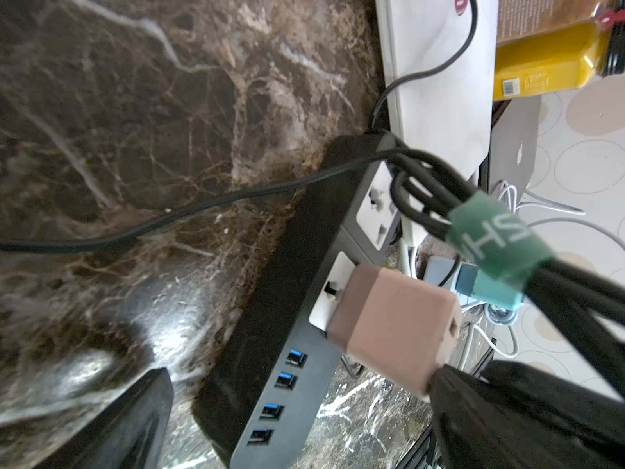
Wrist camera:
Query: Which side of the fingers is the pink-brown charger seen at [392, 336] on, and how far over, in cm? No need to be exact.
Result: right: 4cm
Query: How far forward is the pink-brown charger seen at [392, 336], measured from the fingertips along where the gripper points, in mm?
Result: 16mm
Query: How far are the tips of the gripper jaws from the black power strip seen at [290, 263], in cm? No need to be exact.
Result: 5cm
